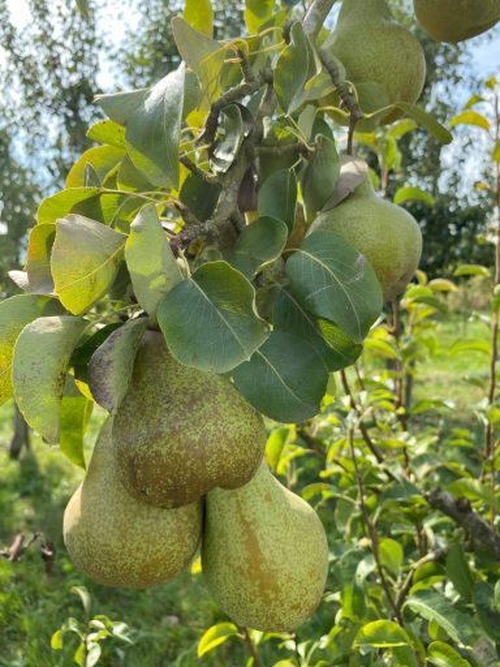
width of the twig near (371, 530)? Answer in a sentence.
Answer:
Edge to edge, the twig near (371, 530) spans 5 mm.
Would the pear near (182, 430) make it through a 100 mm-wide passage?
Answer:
yes
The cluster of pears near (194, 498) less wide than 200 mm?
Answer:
yes
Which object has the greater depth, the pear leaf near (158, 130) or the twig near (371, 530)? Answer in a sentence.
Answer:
Comparing how far the pear leaf near (158, 130) and the twig near (371, 530) are from the camera, the farther is the twig.
